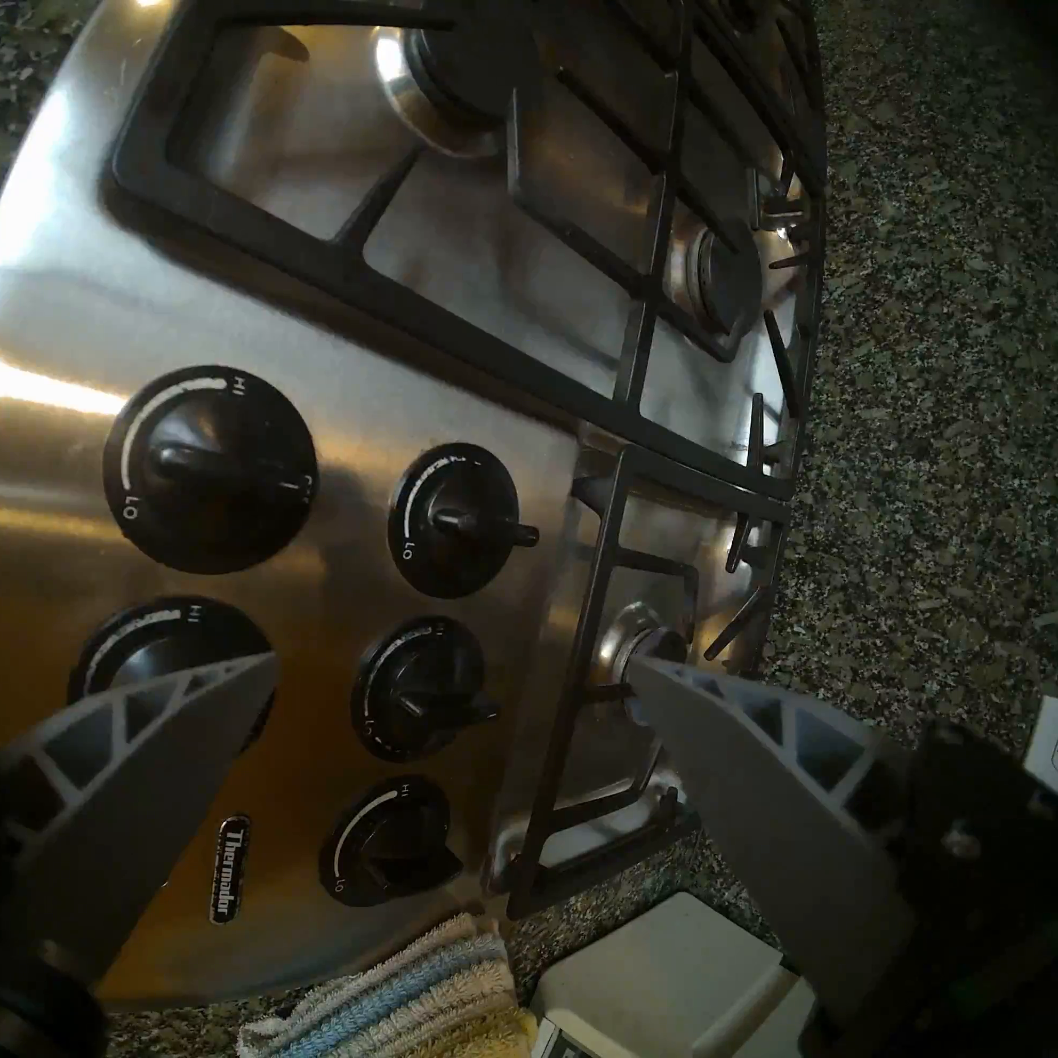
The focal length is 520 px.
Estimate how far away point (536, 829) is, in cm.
26.0
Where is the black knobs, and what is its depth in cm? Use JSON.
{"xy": [207, 471], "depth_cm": 14.2}
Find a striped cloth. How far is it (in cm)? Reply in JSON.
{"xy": [384, 998], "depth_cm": 21.2}
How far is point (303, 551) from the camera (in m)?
0.189
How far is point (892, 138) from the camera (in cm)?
39.3
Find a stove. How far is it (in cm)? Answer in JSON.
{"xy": [73, 294], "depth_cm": 13.6}
